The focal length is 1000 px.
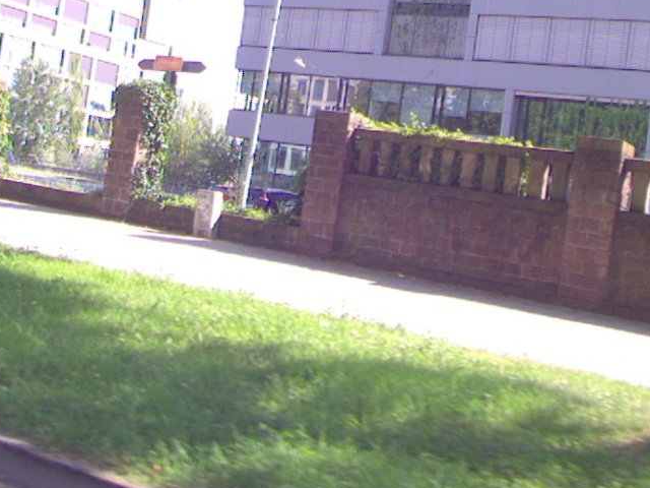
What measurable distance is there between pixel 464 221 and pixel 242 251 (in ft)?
12.1

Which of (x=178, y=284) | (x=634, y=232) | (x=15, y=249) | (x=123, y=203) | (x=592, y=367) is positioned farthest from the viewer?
(x=123, y=203)

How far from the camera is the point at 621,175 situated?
15063mm

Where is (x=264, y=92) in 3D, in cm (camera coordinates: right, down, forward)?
(-214, -520, 3536)

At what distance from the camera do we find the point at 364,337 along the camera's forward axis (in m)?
9.31

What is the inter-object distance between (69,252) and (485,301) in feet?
19.1

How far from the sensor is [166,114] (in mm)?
20249

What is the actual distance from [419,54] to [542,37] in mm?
7020

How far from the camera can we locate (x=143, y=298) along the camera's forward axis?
9553 millimetres

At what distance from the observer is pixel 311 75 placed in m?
58.3

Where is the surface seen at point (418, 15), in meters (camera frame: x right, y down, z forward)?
(5.20, -12.15, 54.84)

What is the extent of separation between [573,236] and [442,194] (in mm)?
2316

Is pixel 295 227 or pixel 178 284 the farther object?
pixel 295 227

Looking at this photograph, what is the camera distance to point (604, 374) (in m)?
8.99

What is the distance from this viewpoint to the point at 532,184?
15938 millimetres

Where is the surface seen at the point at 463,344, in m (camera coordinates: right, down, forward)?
(1.33, 0.91, 9.72)

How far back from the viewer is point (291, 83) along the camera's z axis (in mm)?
64906

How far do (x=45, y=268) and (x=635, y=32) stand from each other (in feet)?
143

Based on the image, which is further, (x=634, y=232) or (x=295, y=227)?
(x=295, y=227)

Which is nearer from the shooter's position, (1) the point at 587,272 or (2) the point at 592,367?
(2) the point at 592,367

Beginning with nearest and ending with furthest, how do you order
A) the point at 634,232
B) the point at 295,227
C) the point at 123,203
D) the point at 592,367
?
1. the point at 592,367
2. the point at 634,232
3. the point at 295,227
4. the point at 123,203

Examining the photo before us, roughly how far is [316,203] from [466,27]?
3832cm

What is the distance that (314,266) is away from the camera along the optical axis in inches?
624
